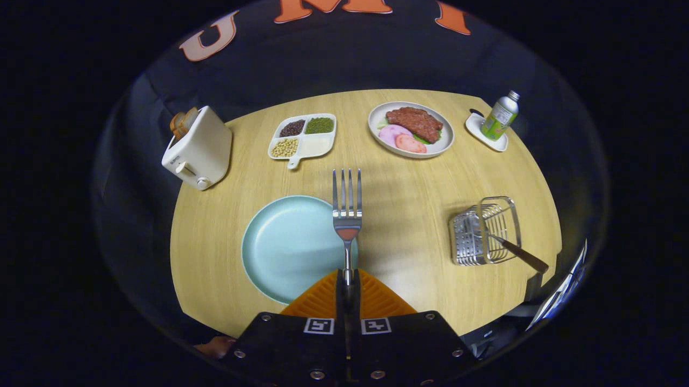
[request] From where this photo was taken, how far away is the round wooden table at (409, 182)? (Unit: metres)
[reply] 0.323 metres.
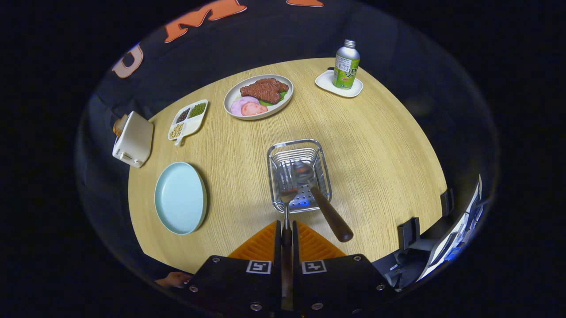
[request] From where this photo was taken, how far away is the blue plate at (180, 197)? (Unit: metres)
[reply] 0.296 metres.
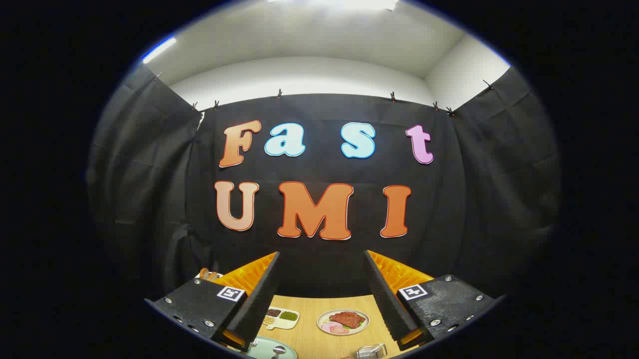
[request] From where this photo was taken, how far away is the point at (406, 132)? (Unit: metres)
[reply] 0.832 metres.
